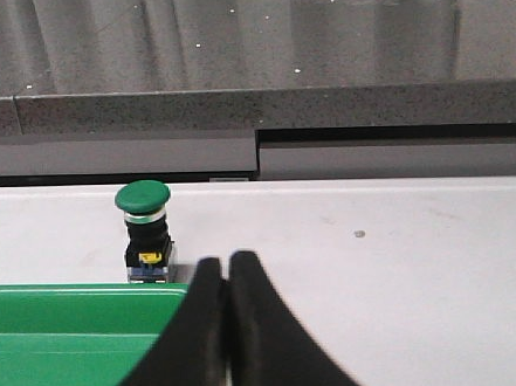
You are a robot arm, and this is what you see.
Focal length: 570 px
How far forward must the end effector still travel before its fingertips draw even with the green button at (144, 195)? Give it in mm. 261mm from the fingertips.
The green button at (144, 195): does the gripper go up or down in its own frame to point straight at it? Move the gripper down.
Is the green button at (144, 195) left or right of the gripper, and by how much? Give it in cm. Estimate: 5.9cm left.
